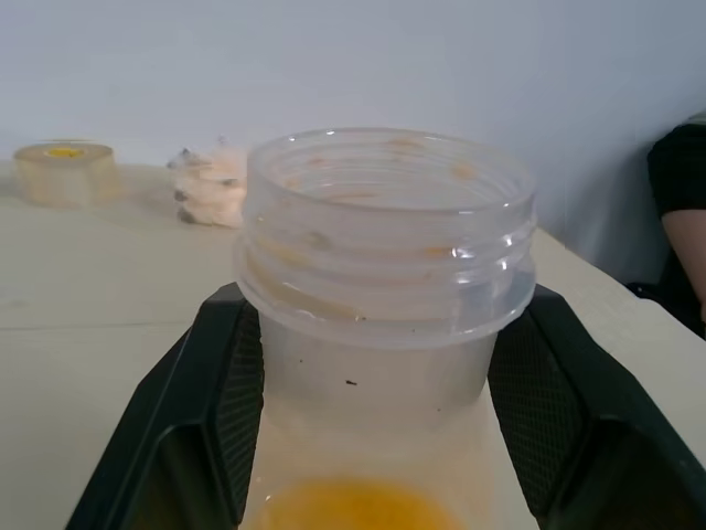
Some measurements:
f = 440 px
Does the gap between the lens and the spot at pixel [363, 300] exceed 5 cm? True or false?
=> true
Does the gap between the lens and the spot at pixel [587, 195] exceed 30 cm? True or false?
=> true
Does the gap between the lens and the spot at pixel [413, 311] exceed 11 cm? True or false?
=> false
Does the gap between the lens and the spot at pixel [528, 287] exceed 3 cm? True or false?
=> true
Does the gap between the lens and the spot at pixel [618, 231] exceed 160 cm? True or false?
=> false
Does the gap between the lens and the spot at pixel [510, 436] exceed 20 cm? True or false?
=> false
